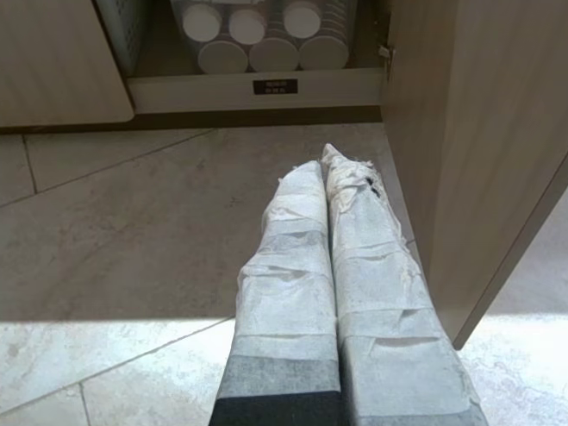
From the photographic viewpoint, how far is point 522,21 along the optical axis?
0.367 meters

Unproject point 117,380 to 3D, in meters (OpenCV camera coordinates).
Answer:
(-0.220, 0.222, 0.741)

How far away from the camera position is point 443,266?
0.627 meters

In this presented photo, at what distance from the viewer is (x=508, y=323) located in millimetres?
757

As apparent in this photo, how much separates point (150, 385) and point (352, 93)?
0.537 meters

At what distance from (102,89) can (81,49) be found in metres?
0.081

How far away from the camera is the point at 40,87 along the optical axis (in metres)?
0.859

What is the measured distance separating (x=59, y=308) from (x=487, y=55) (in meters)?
0.661

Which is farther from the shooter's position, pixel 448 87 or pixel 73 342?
pixel 73 342

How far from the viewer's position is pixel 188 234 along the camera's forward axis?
86.3cm

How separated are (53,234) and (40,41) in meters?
0.291

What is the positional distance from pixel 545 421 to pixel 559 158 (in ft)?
1.520

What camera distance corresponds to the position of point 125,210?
0.891 m

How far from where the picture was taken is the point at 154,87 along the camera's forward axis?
902 mm

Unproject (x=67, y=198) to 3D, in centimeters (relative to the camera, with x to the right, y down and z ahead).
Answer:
(-35.3, -2.3, 91.0)

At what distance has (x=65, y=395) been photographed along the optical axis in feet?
2.409

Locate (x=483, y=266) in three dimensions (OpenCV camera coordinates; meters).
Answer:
(0.182, 0.048, 0.512)

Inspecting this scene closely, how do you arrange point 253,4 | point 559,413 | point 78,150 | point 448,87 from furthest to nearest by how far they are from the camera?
point 78,150, point 253,4, point 559,413, point 448,87

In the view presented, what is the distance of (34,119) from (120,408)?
499 millimetres

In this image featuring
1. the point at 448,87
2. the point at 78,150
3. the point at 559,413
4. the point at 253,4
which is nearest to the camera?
the point at 448,87

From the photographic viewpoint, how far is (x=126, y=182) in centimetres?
92.5

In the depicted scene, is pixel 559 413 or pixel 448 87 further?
pixel 559 413

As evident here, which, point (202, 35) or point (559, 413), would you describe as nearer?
point (559, 413)
